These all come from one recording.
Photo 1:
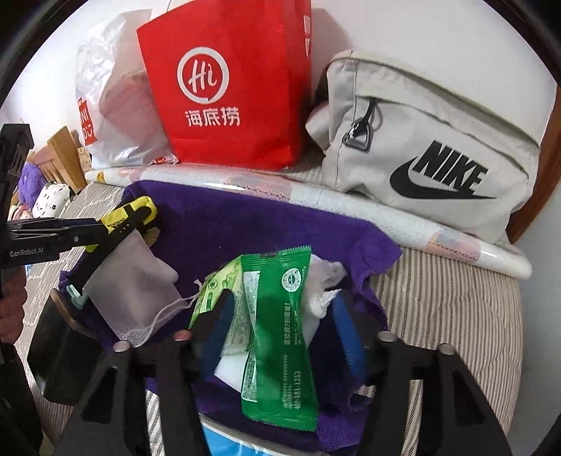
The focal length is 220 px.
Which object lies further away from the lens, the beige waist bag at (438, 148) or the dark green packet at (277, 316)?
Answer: The beige waist bag.
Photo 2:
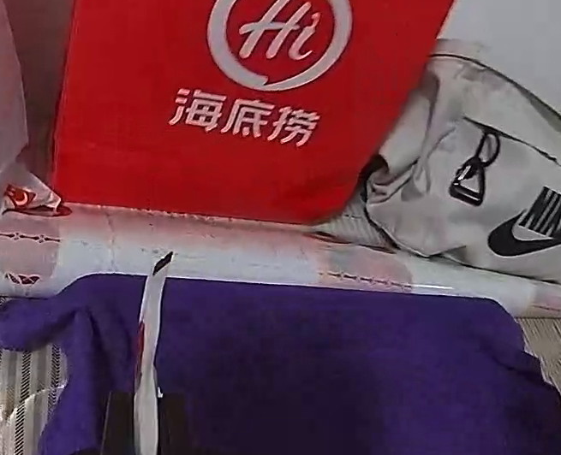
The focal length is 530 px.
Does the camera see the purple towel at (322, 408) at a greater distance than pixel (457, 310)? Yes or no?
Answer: No.
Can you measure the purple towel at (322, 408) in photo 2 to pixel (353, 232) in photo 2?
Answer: Roughly 186 mm.
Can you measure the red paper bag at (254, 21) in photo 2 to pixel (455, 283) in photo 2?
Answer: Roughly 248 mm.
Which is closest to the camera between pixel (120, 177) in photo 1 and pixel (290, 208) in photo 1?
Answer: Pixel (290, 208) in photo 1.
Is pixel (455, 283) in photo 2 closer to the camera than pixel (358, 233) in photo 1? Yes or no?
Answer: No.
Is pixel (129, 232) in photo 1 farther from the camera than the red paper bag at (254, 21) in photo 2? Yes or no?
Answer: No.
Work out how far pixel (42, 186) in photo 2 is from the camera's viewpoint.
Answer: Roughly 320 mm.
